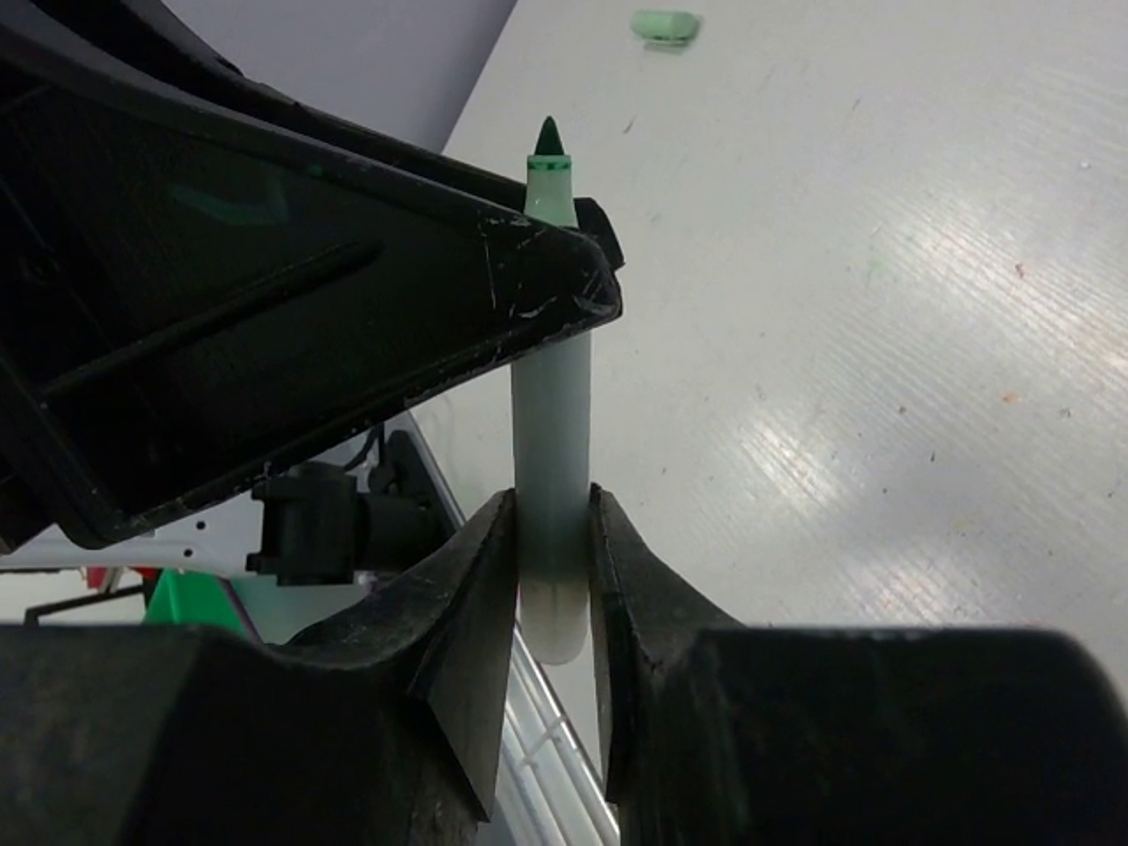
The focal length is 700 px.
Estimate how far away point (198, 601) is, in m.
0.816
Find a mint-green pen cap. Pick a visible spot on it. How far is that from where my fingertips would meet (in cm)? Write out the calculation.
Where the fingertips would meet: pixel (552, 505), depth ≈ 14.9 cm
Mint-green pen cap: pixel (667, 30), depth ≈ 44.0 cm
Forward = object depth - fingertip depth = 44.0 - 14.9 = 29.1 cm
Right of the fingertips ≈ 6.3 cm
Down from the fingertips ≈ -26.7 cm
Total distance = √(forward² + right² + down²) = √(29.1² + 6.3² + (-26.7)²) = 40.0 cm
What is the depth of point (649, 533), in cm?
42.0
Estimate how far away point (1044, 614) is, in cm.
27.1
